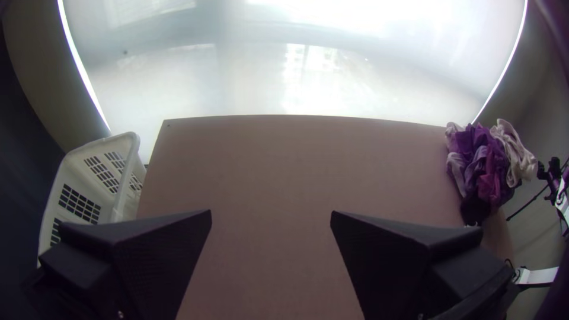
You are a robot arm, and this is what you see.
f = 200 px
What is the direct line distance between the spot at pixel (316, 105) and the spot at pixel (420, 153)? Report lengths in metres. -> 0.397
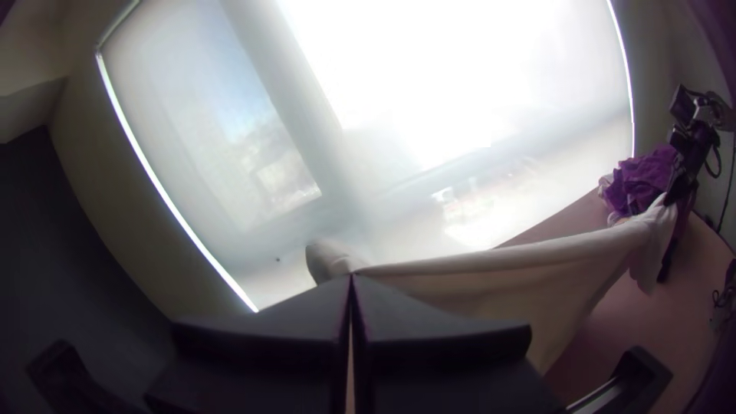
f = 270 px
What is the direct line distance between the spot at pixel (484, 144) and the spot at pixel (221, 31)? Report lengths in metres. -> 0.845
